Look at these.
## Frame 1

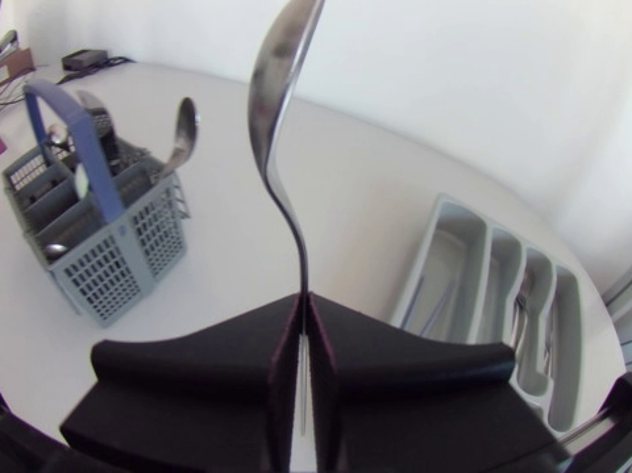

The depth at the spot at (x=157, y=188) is 0.233 m.
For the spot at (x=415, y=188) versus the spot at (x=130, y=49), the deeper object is the spot at (x=130, y=49).
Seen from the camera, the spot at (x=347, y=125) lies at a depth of 0.613 m.
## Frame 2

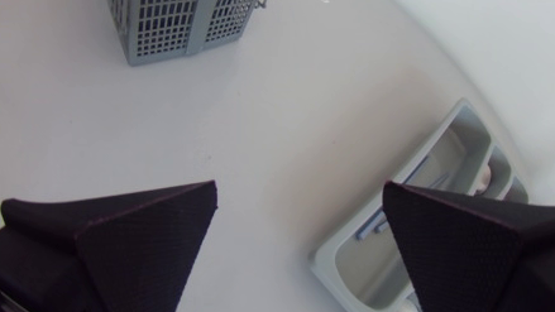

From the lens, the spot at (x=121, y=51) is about 0.259 m away.
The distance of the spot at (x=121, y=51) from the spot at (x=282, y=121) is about 0.190 m.
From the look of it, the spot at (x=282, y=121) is 0.298 m from the camera.
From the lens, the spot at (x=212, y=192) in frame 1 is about 0.408 m away.
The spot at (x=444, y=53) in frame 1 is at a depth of 0.478 m.
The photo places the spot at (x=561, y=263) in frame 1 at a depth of 0.349 m.
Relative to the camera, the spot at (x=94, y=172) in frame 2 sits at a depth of 0.203 m.
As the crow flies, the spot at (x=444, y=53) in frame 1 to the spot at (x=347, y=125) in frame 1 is 0.267 m.
